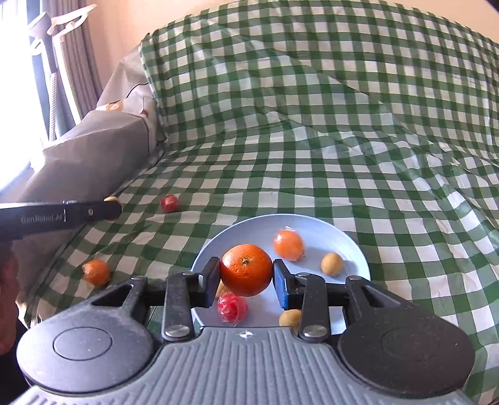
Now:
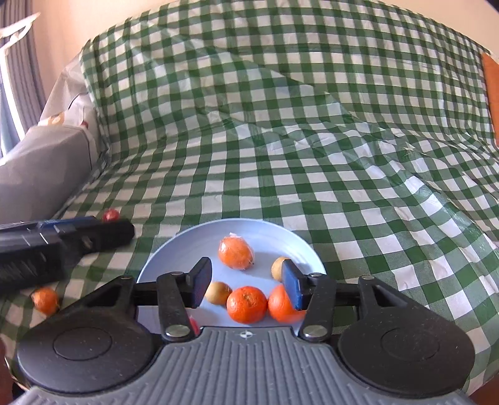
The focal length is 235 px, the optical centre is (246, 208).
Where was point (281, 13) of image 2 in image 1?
[337, 21]
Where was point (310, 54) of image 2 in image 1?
[366, 62]
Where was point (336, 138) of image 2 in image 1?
[388, 147]
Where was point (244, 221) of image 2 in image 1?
[298, 217]
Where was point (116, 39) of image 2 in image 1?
[176, 34]
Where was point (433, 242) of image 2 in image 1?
[468, 256]
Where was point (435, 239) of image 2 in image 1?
[469, 253]
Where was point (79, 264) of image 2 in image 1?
[134, 242]
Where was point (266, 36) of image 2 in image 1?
[324, 43]
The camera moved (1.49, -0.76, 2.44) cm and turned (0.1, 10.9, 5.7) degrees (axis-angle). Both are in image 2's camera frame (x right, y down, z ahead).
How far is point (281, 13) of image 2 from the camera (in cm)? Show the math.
Match in image 1: (337, 21)
Lens distortion: too large to triangulate
Depth ≈ 45.3 cm
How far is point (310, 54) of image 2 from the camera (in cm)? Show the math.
Match in image 1: (366, 62)
Lens distortion: too large to triangulate
Depth ≈ 50.0 cm
